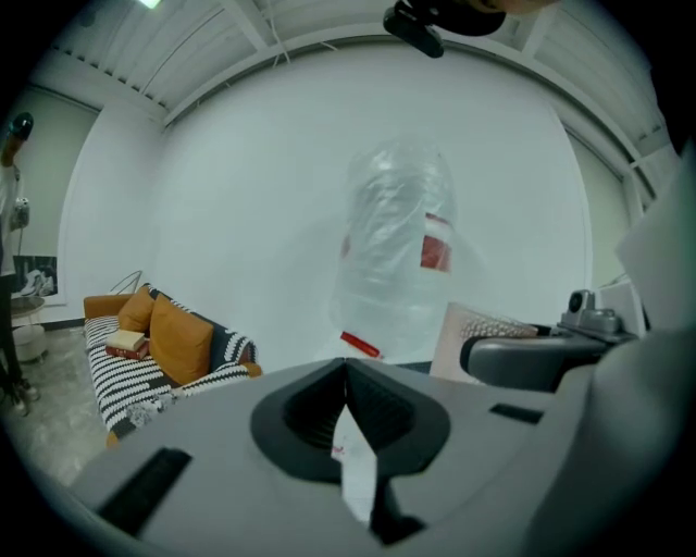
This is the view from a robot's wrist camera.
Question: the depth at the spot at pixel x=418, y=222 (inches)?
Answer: 10.5 in.

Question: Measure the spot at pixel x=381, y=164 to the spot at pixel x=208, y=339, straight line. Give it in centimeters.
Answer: 94.8 cm.

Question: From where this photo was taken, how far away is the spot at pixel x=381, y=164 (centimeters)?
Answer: 28.1 cm.

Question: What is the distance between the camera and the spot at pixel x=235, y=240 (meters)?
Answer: 0.718 m.

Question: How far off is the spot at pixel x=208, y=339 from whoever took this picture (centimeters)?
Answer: 61.0 cm.

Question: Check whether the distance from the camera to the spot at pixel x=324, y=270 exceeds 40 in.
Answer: No.

